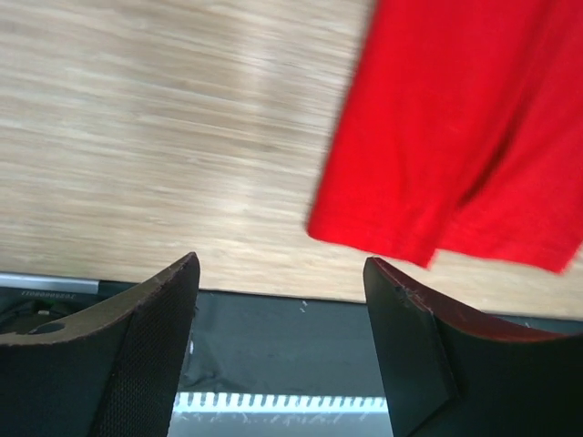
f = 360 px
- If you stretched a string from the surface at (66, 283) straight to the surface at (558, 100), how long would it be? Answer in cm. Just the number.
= 37.5
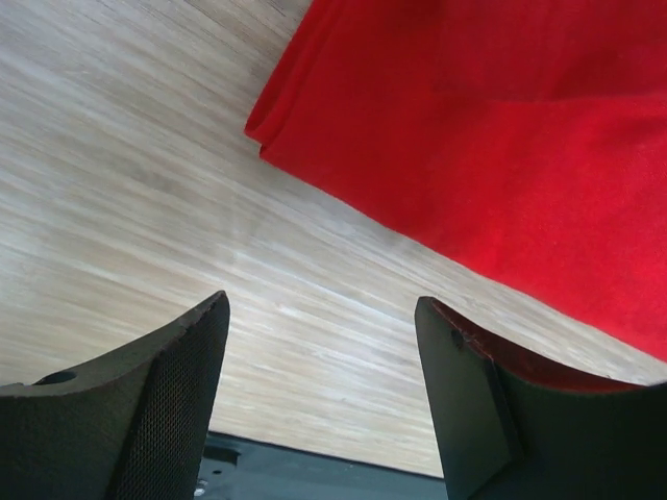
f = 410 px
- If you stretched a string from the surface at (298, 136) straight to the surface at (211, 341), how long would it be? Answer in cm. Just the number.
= 6.9
